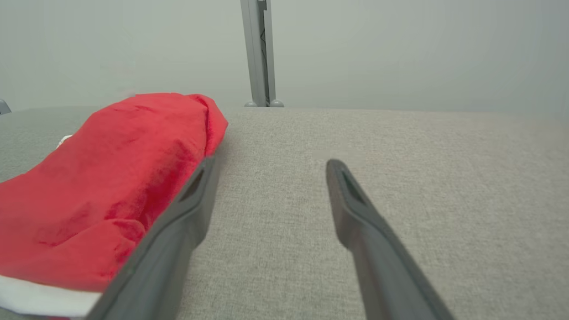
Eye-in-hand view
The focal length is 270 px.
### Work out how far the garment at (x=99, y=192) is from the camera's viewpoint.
19.6cm

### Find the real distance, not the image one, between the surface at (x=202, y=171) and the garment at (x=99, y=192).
14.8cm

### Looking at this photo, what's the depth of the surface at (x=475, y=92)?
62.0cm

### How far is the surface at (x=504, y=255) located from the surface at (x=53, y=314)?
30.2cm

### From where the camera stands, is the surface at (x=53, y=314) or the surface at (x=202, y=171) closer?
the surface at (x=202, y=171)

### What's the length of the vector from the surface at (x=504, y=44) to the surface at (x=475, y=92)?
10.9cm

